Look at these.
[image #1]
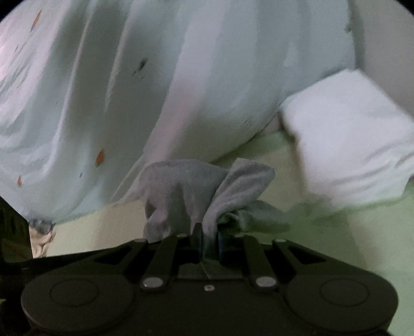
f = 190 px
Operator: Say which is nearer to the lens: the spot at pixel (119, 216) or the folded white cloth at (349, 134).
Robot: The folded white cloth at (349, 134), I think.
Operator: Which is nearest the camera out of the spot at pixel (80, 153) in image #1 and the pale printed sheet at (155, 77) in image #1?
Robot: The pale printed sheet at (155, 77) in image #1, by the look of it.
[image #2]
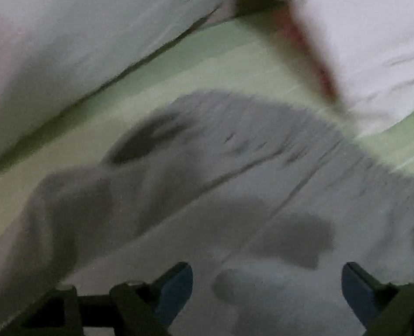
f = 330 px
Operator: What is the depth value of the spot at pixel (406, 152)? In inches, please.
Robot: Maybe 9.1 in.
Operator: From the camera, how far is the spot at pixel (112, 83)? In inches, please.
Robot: Its depth is about 15.9 in.
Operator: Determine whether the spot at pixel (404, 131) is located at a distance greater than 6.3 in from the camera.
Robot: yes
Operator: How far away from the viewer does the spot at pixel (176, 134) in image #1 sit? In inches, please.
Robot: The depth is 17.2 in.
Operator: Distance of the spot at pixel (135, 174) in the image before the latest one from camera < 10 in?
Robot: no
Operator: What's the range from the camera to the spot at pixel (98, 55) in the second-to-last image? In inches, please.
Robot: It's 12.4 in away.
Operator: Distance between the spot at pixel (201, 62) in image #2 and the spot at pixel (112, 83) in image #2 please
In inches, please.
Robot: It comes to 4.6 in.
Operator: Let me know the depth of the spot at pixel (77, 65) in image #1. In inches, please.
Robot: 12.3 in from the camera.
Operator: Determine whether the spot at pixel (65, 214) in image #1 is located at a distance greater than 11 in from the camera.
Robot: yes
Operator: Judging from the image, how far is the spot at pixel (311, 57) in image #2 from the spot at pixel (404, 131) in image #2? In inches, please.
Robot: About 5.9 in.
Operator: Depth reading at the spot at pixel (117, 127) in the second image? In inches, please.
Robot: Close to 13.3 in.
